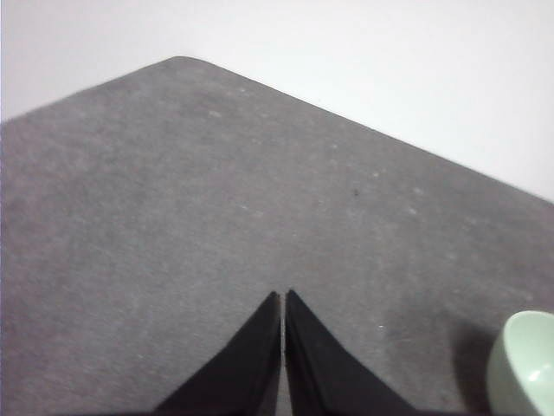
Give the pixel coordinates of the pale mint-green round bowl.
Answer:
(523, 365)

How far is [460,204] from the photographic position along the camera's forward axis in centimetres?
55.9

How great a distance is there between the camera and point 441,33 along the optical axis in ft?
2.009

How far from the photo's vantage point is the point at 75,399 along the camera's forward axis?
19.1 cm

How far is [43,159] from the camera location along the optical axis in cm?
32.8

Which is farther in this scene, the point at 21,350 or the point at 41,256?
the point at 41,256

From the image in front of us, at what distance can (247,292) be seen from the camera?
285 mm

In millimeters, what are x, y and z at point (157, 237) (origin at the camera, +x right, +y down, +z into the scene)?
(-95, 22, 299)

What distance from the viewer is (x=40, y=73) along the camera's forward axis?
0.711 meters

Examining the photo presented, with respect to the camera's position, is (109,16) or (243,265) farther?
(109,16)

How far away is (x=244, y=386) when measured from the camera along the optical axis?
74 millimetres

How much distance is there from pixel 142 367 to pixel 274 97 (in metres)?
0.529

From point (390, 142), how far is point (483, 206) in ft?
0.602

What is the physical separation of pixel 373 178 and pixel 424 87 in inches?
9.05

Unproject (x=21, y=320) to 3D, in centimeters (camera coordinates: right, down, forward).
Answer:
(-14.2, 6.0, 21.3)

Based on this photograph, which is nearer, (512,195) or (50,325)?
(50,325)

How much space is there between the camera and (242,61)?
67.2 centimetres

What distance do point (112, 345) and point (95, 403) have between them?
3.3 centimetres
